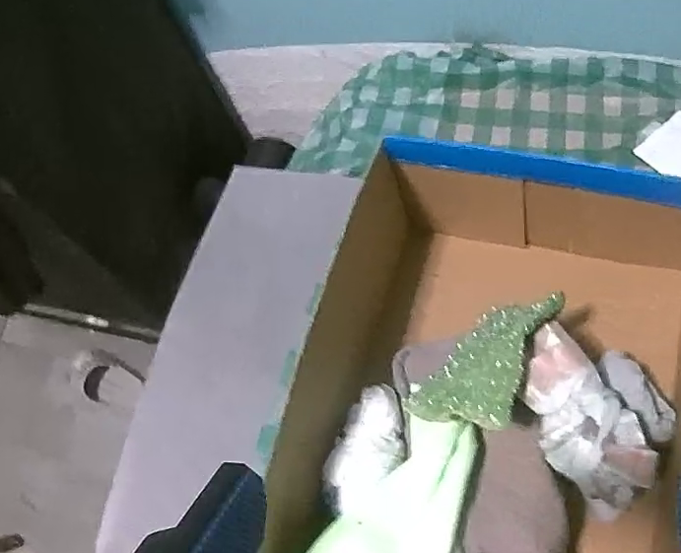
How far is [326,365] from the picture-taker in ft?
1.13

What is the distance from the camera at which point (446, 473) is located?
12.62 inches

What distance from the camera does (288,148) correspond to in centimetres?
121.4

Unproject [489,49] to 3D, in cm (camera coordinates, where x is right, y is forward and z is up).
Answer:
(23.1, 92.2, 37.5)

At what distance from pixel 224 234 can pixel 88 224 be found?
48.3cm

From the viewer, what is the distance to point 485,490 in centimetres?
30.9

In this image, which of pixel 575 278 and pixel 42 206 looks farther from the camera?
pixel 42 206

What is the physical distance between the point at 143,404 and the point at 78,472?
0.95m

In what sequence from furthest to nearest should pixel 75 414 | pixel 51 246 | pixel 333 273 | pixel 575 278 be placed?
pixel 75 414
pixel 51 246
pixel 575 278
pixel 333 273

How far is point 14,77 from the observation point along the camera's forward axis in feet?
2.30

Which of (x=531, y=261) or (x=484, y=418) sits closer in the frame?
(x=484, y=418)

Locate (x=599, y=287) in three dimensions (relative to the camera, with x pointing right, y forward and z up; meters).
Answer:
(0.177, 0.389, -0.007)

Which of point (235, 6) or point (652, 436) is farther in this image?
point (235, 6)

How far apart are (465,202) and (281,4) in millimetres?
708

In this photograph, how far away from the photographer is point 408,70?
96.0 cm

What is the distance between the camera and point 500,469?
313 millimetres

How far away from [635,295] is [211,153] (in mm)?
946

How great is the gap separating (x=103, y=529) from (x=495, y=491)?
28.6cm

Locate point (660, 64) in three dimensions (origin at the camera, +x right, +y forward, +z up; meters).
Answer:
(0.492, 0.821, 0.348)

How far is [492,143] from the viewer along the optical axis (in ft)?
2.94

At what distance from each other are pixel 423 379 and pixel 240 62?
905 millimetres

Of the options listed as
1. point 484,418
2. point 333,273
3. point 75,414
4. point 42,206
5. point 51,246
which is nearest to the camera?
point 484,418

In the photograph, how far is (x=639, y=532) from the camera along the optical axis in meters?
0.30
